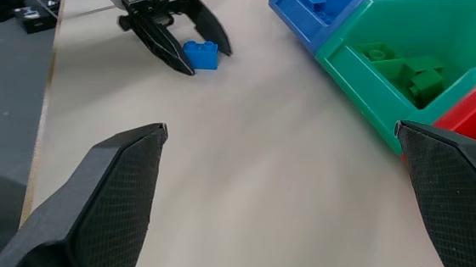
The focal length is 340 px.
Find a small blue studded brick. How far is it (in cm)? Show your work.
Position in the image: (202, 56)
Edge pixels: (186, 55), (218, 55)
Apparent span = 218 - 186 = 32 px
Actual span ≈ 2.8 cm
Depth = focal length · actual span / apparent span = 340 · 2.8 / 32 = 29.7 cm
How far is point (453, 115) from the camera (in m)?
0.192
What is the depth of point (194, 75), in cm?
30.6
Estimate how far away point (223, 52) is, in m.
0.328
